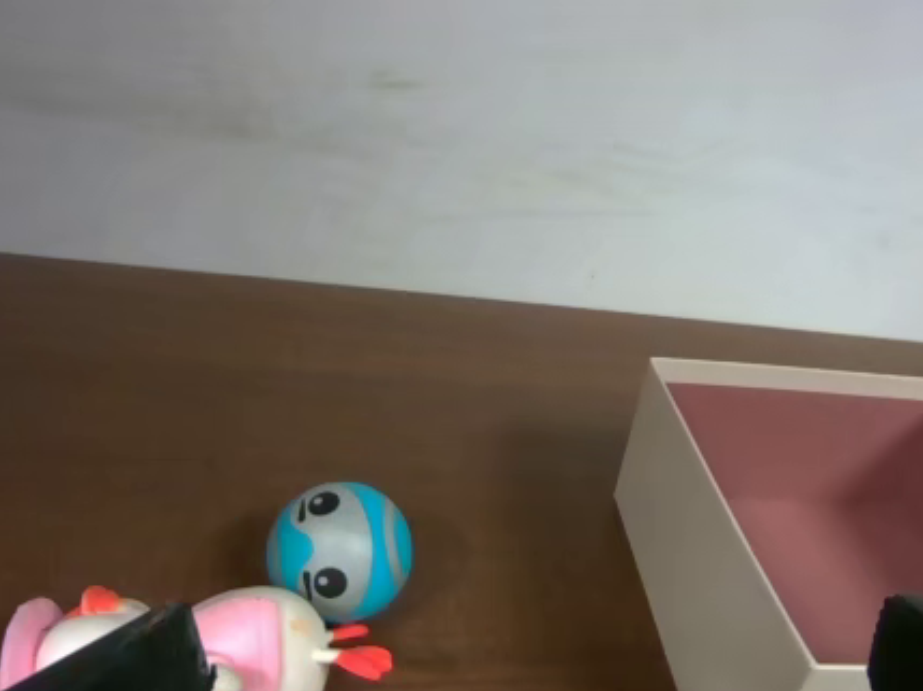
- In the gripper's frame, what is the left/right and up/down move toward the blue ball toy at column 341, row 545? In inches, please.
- The gripper should go 3.1 inches left and 4.0 inches down.
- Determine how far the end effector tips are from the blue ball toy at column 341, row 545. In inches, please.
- That's about 7.6 inches.
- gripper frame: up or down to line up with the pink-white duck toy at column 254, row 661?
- You'd move down.
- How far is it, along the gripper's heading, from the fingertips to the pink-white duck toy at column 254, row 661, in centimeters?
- It's 9.6 centimeters.
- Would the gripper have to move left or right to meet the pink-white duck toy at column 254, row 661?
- Left.
